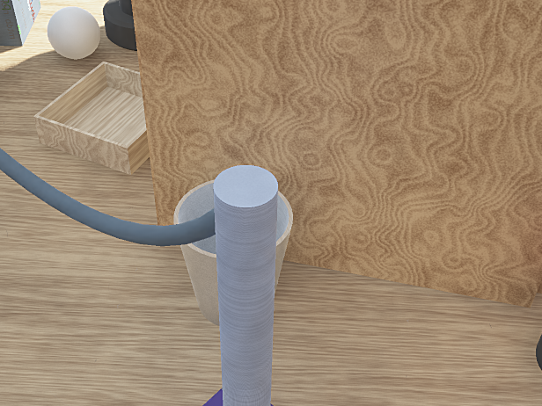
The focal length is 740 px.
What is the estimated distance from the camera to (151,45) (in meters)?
0.50

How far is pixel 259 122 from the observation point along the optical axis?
525 mm

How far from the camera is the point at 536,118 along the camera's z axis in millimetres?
466

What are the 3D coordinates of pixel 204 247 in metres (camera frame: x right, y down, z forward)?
(-0.051, 0.034, 0.574)

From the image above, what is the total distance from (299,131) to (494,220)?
0.513 feet

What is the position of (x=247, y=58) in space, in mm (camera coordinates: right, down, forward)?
(-15, -96, 492)

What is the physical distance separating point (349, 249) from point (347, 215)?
36 millimetres

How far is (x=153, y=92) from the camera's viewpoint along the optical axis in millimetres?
531

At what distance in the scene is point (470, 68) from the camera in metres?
0.46

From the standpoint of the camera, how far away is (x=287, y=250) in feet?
1.99

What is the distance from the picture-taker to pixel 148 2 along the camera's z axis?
0.48 metres

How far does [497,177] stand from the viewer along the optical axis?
505 millimetres

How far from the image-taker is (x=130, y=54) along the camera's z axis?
0.85 m

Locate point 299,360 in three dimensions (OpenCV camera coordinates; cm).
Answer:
(2.1, 11.6, 54.2)

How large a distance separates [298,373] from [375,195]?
0.14m
